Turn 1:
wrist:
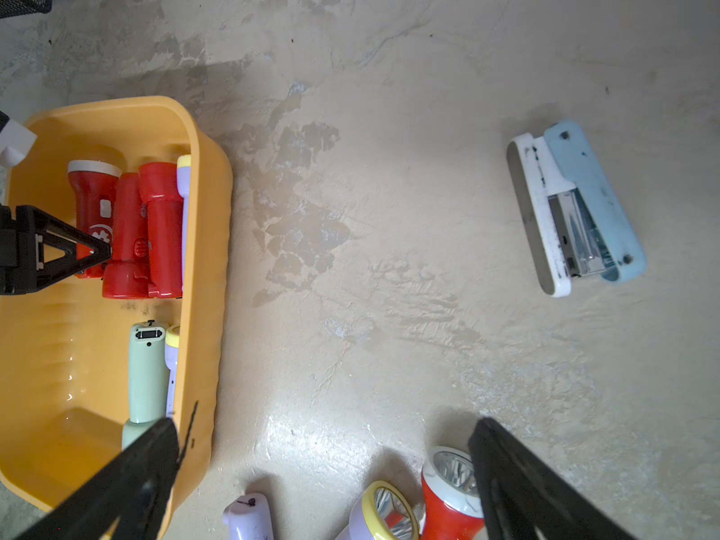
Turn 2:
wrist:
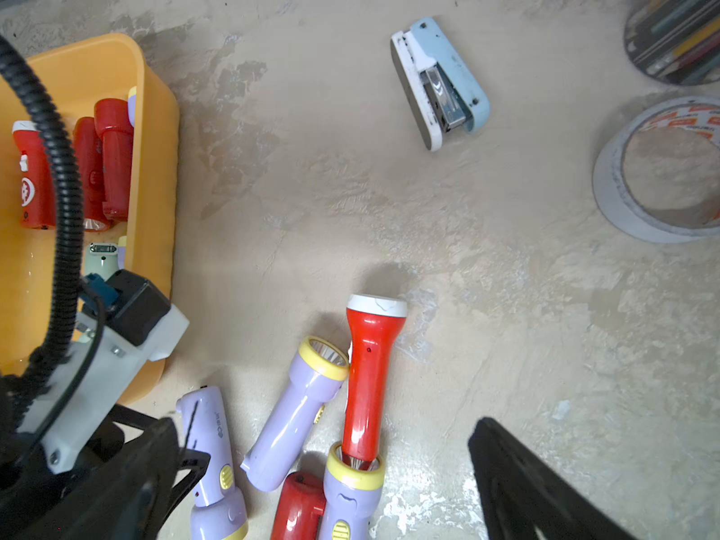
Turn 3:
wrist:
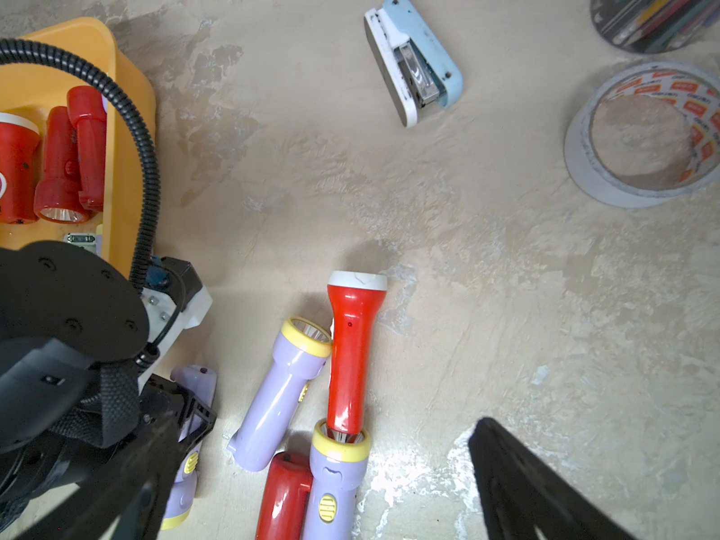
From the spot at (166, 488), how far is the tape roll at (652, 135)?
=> About 36.2 cm apart.
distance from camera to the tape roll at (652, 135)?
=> Approximately 25.6 cm.
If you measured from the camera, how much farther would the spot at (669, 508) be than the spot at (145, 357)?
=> Something like 6.1 cm.
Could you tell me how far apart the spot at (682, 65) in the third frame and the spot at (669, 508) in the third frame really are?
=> Approximately 28.4 cm.
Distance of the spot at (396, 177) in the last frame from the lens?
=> 28.0 cm.
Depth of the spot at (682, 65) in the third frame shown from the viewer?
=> It's 23.6 cm away.
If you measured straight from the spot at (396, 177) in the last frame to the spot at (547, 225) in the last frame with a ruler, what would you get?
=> Estimated: 12.6 cm.
